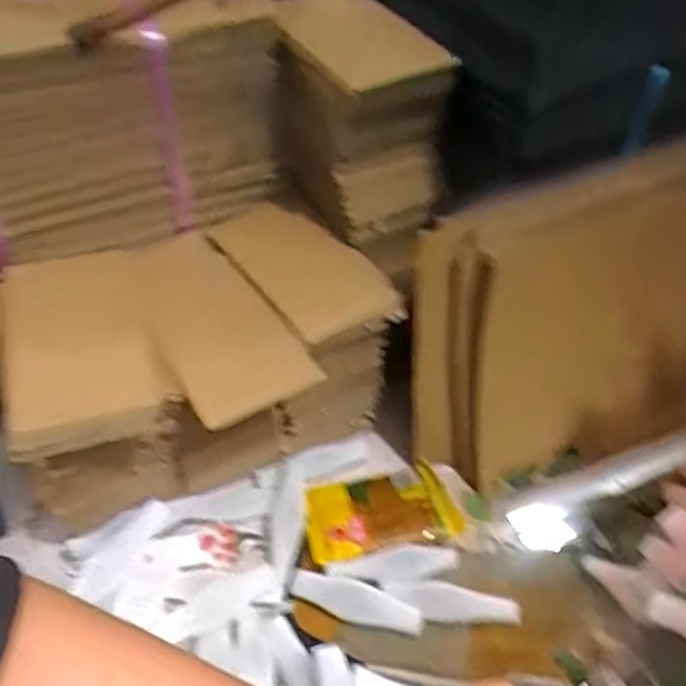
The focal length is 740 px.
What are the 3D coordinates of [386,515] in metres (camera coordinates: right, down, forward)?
(0.033, 0.129, 0.554)

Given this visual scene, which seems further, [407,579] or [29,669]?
[407,579]

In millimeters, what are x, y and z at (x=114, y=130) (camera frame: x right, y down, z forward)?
(-165, -153, 534)

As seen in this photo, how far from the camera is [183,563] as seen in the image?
533 mm

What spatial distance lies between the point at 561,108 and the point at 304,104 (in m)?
0.230

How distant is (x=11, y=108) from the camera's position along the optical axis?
0.480m

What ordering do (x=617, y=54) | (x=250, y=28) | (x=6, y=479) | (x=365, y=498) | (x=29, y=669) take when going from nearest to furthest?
(x=29, y=669) < (x=617, y=54) < (x=250, y=28) < (x=365, y=498) < (x=6, y=479)

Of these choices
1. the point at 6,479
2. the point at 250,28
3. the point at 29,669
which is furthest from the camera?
the point at 6,479

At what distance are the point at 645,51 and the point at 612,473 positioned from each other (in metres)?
0.325

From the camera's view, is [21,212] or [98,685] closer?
[98,685]

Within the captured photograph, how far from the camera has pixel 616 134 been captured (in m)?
0.506

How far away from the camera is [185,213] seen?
0.578 meters

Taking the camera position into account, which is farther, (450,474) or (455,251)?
(450,474)

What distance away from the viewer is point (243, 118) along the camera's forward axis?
1.955ft

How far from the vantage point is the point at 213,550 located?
54.1cm

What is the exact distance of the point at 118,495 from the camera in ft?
1.721

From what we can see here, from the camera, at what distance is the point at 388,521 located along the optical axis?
0.551 metres

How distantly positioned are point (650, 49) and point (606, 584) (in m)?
0.357

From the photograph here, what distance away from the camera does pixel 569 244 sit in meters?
0.505

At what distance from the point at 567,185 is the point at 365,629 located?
32.8 centimetres

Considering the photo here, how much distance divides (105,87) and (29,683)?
14.36 inches

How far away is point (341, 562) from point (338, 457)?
0.103 meters

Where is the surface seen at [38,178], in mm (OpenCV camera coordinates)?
(-218, -118, 532)
